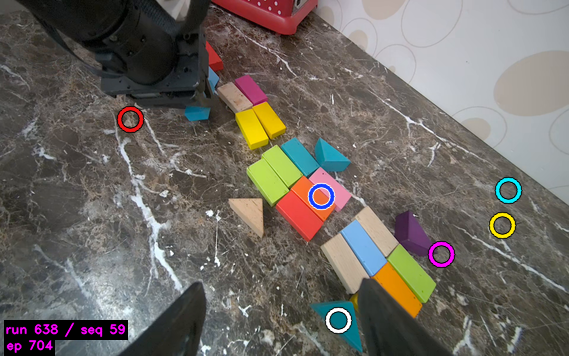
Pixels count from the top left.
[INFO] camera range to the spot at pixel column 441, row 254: 285 mm.
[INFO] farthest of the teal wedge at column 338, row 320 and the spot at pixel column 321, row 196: The spot at pixel column 321, row 196.
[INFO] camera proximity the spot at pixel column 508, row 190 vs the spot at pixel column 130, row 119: The spot at pixel column 130, row 119.
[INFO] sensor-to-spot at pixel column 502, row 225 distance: 325 mm.
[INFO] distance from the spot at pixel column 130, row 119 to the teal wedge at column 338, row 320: 366 mm.
